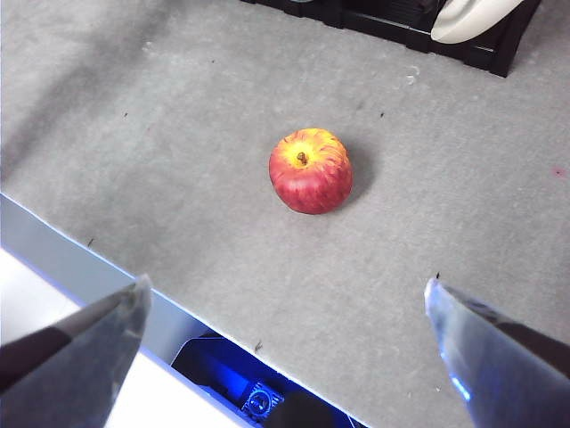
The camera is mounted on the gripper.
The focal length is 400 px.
Question: Looking at the apple at (309, 164), how wide is it?
A: 0.107 m
B: 0.041 m
C: 0.067 m
D: 0.026 m
Answer: C

